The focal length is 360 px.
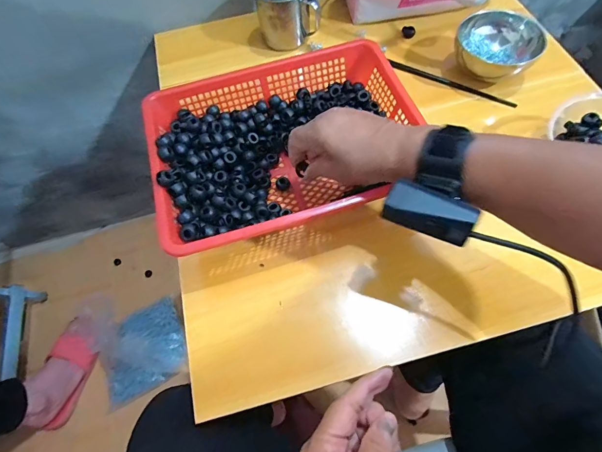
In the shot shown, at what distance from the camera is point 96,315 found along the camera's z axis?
0.76 metres

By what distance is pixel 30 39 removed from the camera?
0.57 metres

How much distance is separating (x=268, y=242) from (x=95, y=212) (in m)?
0.78

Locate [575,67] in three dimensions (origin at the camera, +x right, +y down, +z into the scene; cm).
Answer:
(39.6, -22.9, 51.6)

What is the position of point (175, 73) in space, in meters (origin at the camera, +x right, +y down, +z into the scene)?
(-0.199, -0.242, 0.563)

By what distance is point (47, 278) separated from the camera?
3.244 feet

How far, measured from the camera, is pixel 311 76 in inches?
18.47

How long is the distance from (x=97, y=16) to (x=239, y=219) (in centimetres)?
45.6

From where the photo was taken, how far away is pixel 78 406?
80.0cm

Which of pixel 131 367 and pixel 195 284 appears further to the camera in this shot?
pixel 131 367

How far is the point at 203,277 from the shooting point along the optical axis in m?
0.40

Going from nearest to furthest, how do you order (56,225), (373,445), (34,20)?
(373,445)
(34,20)
(56,225)

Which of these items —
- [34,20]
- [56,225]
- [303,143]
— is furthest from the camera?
[56,225]

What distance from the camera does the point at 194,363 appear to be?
35.4 cm

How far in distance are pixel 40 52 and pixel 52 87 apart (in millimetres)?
66

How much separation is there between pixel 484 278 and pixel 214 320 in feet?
0.93

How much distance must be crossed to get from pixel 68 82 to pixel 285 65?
434 mm

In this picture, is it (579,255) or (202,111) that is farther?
(202,111)

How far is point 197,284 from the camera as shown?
394 millimetres

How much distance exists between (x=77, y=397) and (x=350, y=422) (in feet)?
2.54

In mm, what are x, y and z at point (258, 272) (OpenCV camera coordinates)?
(-48, 51, 398)

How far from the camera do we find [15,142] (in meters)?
0.72

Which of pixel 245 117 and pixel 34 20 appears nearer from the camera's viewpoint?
pixel 245 117
